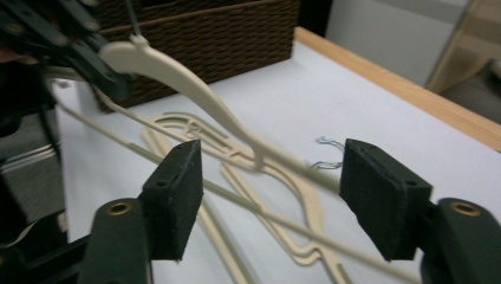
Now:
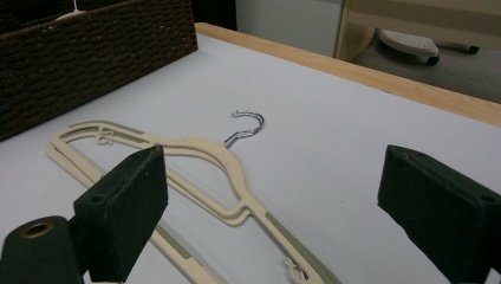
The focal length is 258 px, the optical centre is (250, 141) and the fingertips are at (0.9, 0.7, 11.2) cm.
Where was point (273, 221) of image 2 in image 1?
[344, 276]
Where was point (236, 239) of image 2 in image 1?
[301, 279]
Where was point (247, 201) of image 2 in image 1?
[319, 244]
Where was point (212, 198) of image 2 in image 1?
[285, 229]
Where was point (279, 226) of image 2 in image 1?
[349, 283]
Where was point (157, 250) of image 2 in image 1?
[224, 267]
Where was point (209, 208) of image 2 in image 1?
[281, 239]
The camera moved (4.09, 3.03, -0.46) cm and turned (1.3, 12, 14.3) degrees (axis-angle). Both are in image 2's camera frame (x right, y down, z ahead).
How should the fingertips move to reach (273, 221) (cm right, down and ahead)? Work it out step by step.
Same point in image 1: (344, 276)
Lens distortion: small
Without the rotation = (344, 276) rotated by (-1.3, -12, -14.3) degrees = (316, 255)
Disparity in x = 316 - 273 = 43 px
Pixels from centre = 316 - 250 = 66 px
Depth = (focal length * move right - pixels from centre * move ahead) / disparity = (258 * 4.09 - 66 * (-0.46)) / 43 = (1055.22 - (-30.36)) / 43 = 1085.58 / 43 = 25.2 cm
Right of the camera = (x - centre x) * depth / focal length = (273 - 250) * 25.2 / 258 = 2.2 cm
Down from the camera = (y - centre y) * depth / focal length = (221 - 141) * 25.2 / 258 = 7.8 cm
From the fingertips = (right, down, depth) - fingertips = (2.2, 7.8, 25.2) - (0.9, 0.7, 11.2) = (1.3, 7.1, 14.0) cm
If I closed now, would that point be between the fingertips? no
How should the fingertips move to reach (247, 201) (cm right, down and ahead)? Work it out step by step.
Same point in image 1: (319, 244)
Lens distortion: small
Without the rotation = (319, 244) rotated by (-1.3, -12, -14.3) degrees = (287, 233)
Disparity in x = 287 - 247 = 40 px
Pixels from centre = 287 - 250 = 37 px
Depth = (focal length * move right - pixels from centre * move ahead) / disparity = (258 * 4.09 - 37 * (-0.46)) / 40 = (1055.22 - (-17.02)) / 40 = 1072.24 / 40 = 26.8 cm
Right of the camera = (x - centre x) * depth / focal length = (247 - 250) * 26.8 / 258 = -0.3 cm
Down from the camera = (y - centre y) * depth / focal length = (201 - 141) * 26.8 / 258 = 6.2 cm
From the fingertips = (right, down, depth) - fingertips = (-0.3, 6.2, 26.8) - (0.9, 0.7, 11.2) = (-1.2, 5.5, 15.6) cm
If I closed now, would that point be between the fingertips? no
